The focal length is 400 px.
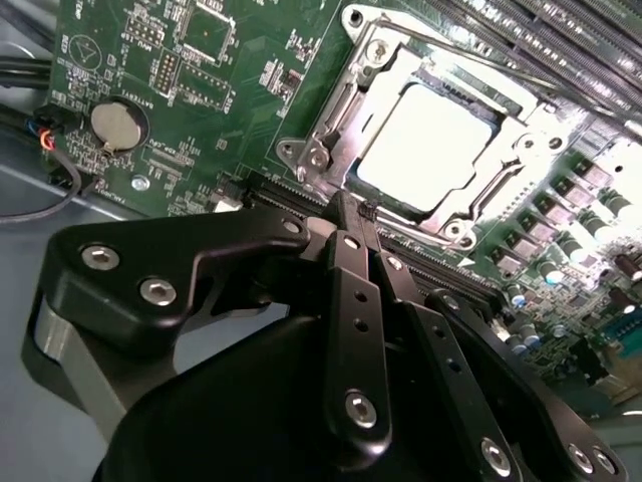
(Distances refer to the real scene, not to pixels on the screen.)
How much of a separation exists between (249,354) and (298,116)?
112mm

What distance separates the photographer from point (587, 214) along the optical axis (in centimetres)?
17.8

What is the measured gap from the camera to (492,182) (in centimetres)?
16.6

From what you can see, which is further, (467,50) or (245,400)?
(467,50)

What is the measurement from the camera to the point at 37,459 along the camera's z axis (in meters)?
0.272

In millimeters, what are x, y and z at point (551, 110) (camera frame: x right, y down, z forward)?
(88, -48, 148)

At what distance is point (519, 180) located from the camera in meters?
0.169

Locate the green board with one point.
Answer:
(231,71)

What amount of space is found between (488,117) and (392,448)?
0.130 m

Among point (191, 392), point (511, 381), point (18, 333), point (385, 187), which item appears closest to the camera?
point (191, 392)

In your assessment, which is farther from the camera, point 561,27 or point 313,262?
point 561,27

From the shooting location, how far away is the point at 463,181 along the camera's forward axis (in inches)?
6.49

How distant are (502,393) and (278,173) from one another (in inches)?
4.74

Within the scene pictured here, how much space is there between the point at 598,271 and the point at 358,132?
0.142 metres

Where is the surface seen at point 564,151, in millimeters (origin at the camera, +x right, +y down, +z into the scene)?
(101, -36, 162)

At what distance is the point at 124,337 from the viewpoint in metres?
0.066

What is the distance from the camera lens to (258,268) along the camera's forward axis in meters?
0.104

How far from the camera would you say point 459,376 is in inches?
3.19
